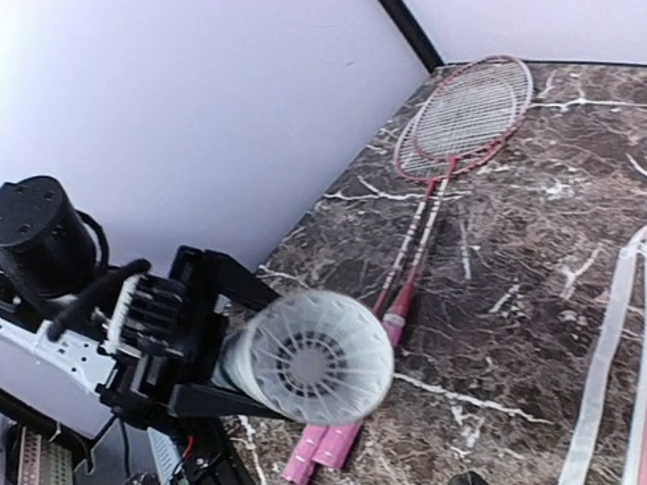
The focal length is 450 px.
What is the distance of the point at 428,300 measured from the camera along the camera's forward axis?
477mm

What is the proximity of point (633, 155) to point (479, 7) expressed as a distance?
40.0 centimetres

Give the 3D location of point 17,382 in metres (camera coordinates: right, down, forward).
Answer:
(-0.524, 0.235, 0.631)

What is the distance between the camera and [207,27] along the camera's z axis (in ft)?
2.167

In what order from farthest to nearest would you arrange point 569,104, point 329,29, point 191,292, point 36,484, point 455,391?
point 329,29, point 36,484, point 569,104, point 455,391, point 191,292

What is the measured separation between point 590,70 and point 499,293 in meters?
0.374

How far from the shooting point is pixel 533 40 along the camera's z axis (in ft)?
2.085

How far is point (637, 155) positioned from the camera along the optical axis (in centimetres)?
40.7

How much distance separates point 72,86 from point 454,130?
568 millimetres

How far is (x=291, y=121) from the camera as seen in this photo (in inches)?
30.29

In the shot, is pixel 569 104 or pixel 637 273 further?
pixel 569 104

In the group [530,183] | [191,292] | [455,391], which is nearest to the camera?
[191,292]

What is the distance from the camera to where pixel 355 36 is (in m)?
0.791

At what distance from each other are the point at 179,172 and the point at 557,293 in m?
0.567

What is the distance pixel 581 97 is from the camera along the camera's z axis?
1.696 feet

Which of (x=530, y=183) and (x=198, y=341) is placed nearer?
(x=198, y=341)

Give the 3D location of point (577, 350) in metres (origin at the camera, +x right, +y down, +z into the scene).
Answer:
(0.214, 0.087, 0.333)

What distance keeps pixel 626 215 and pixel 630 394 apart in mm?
181

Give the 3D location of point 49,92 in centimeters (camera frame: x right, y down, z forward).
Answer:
(-40.1, -22.9, 56.5)

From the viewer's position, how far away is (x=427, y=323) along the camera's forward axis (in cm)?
45.7

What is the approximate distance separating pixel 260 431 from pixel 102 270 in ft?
1.009

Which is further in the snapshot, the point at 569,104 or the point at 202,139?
the point at 202,139

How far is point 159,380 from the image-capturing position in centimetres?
25.0
